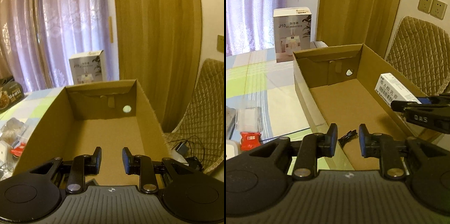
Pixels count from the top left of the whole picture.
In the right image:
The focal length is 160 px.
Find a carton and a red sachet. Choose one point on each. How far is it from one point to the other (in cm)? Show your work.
Carton: at (394, 89), depth: about 26.1 cm
Red sachet: at (250, 138), depth: about 27.6 cm
Difference in the image plane: about 30.3 cm
Depth difference = 27.6 - 26.1 = 1.5 cm
Straight-line distance = sqrt(difference in the image plane^2 + depth difference^2) = sqrt(30.3^2 + 1.5^2) = 30.3 cm
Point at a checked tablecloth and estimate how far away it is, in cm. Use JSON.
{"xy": [246, 72], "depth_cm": 47.5}
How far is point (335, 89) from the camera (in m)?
0.48
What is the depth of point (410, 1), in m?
0.77
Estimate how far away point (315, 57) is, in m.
0.41
